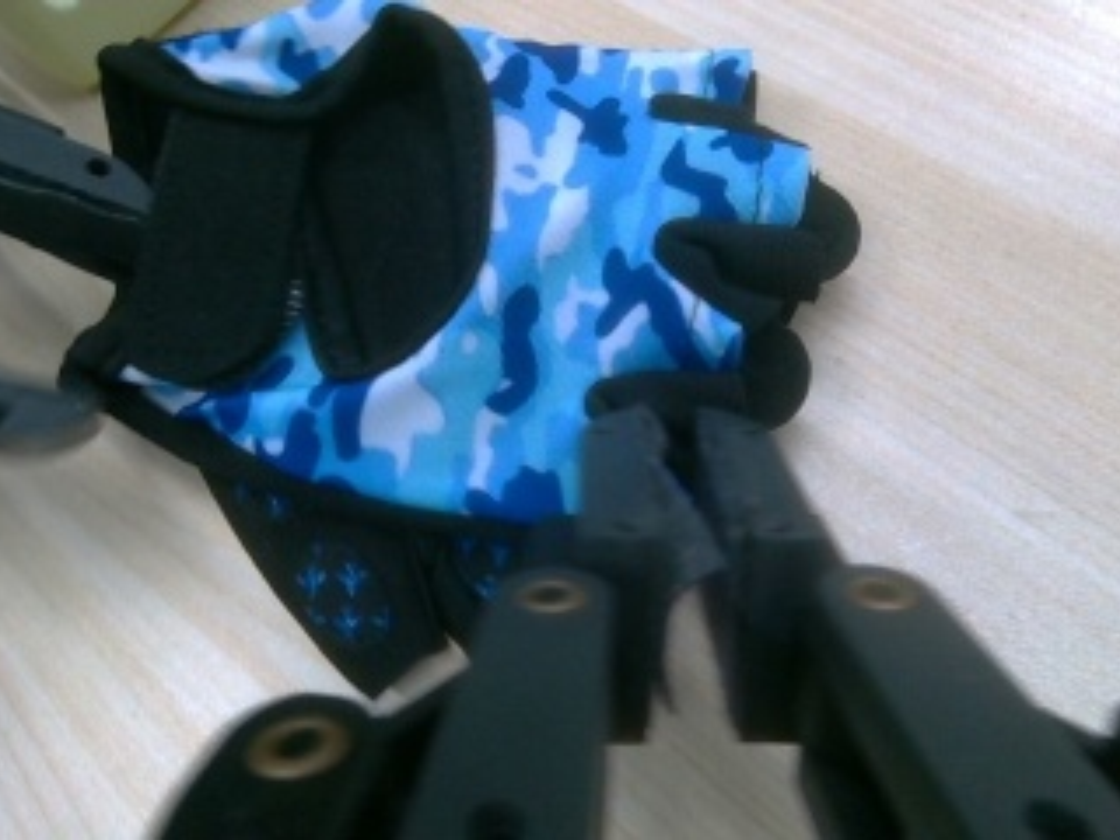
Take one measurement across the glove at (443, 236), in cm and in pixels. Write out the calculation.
True size ≈ 10.6 cm
Edges: (149, 433), (722, 50)
Size in pixels = √((722 − 149)² + (433 − 50)²) = 689 px
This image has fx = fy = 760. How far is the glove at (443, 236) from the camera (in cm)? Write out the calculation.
Distance from the camera = focal length × true size ÷ size in pixels = 760 × 10.6 ÷ 689 = 11.7 cm
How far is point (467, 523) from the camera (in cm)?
9.8
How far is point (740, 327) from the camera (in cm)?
9.6
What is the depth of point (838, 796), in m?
0.063
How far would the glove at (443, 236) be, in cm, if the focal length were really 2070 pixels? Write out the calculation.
Distance from the camera = focal length × true size ÷ size in pixels = 2070 × 10.6 ÷ 689 = 31.8 cm
